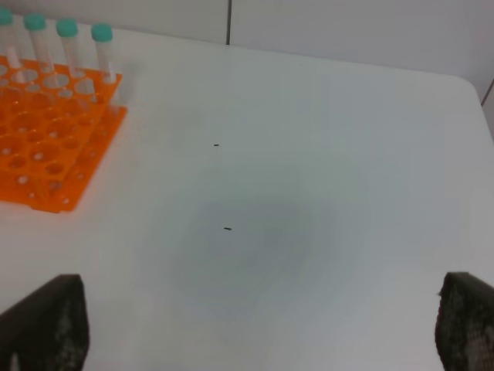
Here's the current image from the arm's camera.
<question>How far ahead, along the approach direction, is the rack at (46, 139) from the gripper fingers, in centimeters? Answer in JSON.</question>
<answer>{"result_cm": 35.8}</answer>
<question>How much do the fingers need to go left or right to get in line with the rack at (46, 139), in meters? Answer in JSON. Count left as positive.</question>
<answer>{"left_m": 0.204}</answer>
